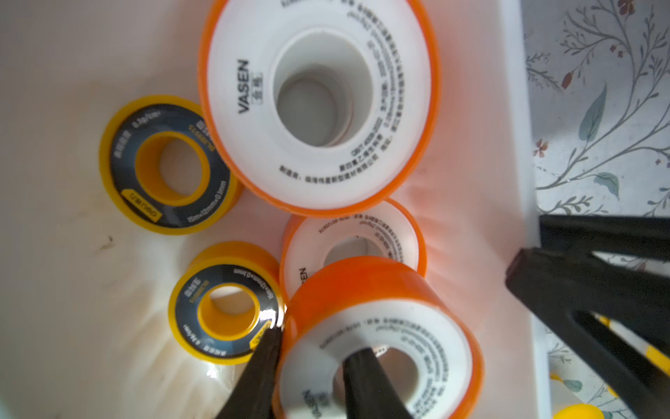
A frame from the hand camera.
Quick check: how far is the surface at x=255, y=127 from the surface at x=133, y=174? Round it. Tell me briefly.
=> 7 cm
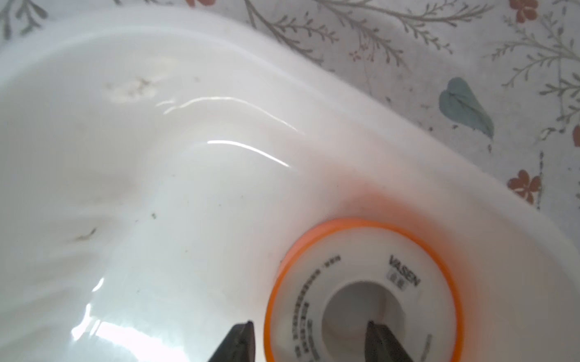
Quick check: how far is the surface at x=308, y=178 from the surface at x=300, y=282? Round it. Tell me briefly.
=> 4 cm
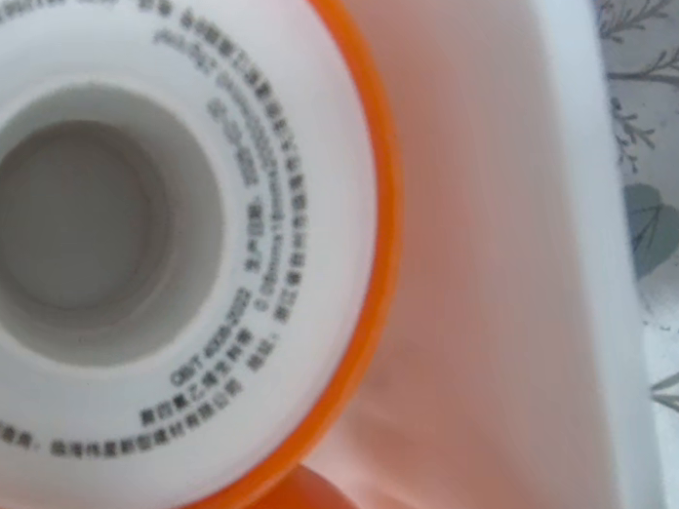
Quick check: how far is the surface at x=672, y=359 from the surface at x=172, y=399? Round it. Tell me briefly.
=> 13 cm
